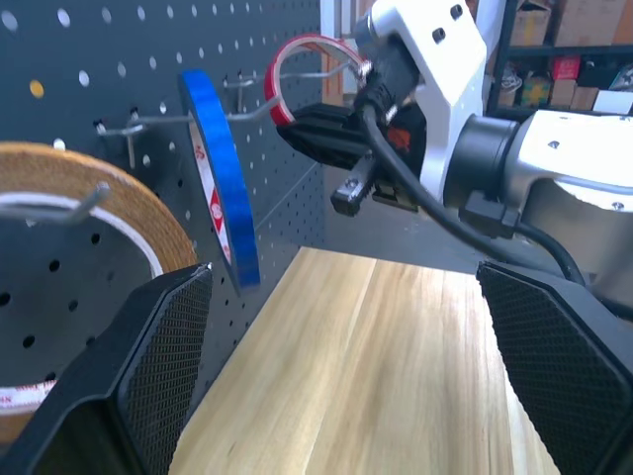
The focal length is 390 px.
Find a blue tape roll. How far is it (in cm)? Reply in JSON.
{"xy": [212, 139], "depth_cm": 14.9}
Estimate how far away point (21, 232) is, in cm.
15.8
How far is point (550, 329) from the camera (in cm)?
7.5
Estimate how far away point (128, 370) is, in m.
0.061
